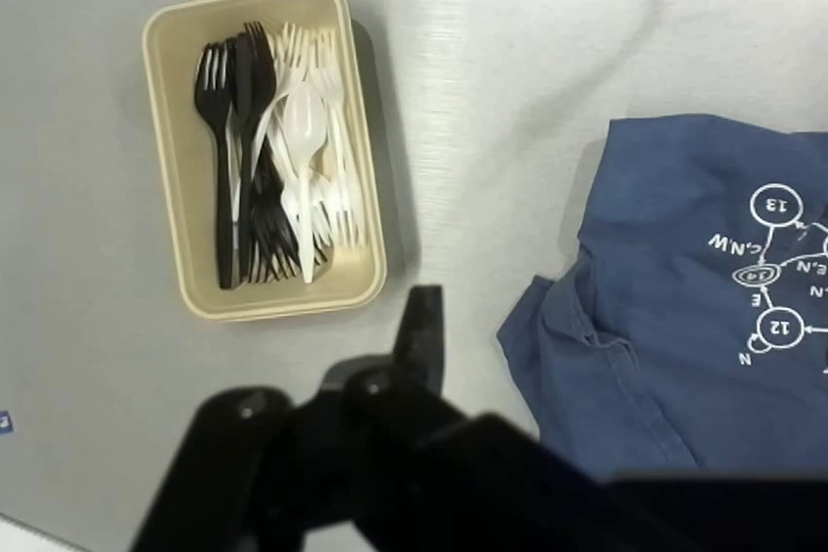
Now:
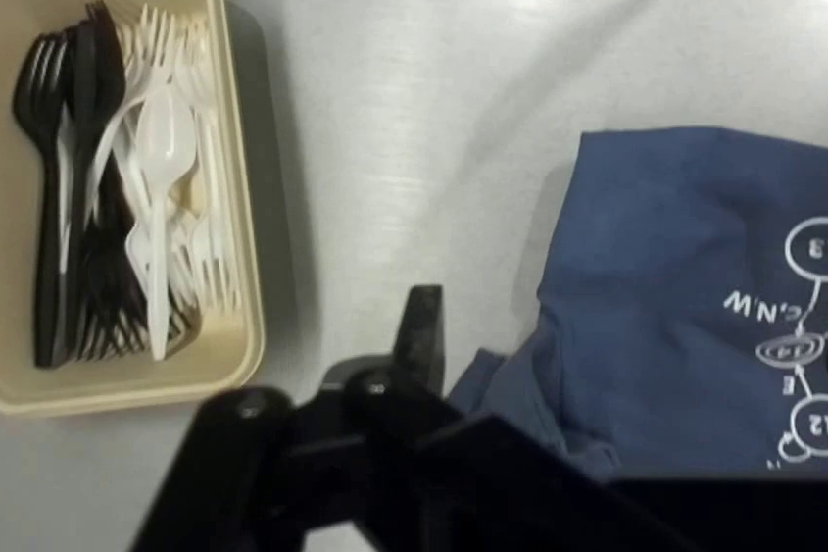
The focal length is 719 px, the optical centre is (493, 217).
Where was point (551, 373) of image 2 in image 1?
[587, 290]
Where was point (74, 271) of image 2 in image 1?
[244, 220]
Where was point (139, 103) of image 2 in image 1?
[284, 96]
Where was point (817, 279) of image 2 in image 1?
[772, 226]
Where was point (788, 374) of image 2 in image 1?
[755, 292]
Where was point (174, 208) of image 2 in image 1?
[312, 173]
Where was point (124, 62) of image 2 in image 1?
[274, 66]
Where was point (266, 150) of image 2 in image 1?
[375, 129]
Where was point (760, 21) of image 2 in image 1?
[747, 30]
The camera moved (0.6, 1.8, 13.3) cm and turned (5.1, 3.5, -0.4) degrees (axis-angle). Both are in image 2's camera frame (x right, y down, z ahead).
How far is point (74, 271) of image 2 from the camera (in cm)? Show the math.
In image 1: (244, 220)
Lens distortion: small
Corrected for the turn = (244, 220) rotated by (-5.1, -3.5, 0.4) degrees = (192, 283)
Disparity in x = 192 - 74 = 118 px
Pixels from centre = 192 - 493 = -301 px
Depth = (focal length · move right - pixels from centre · move ahead) / disparity = (719 · 0.6 - (-301) · 13.3) / 118 = (431.4 - (-4003.3)) / 118 = 4434.7 / 118 = 37.6 cm
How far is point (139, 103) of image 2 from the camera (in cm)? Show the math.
In image 1: (284, 96)
Lens distortion: small
Corrected for the turn = (284, 96) rotated by (-5.1, -3.5, 0.4) degrees = (239, 158)
Disparity in x = 239 - 139 = 100 px
Pixels from centre = 239 - 493 = -254 px
Depth = (focal length · move right - pixels from centre · move ahead) / disparity = (719 · 0.6 - (-254) · 13.3) / 100 = (431.4 - (-3378.2)) / 100 = 3809.6 / 100 = 38.1 cm
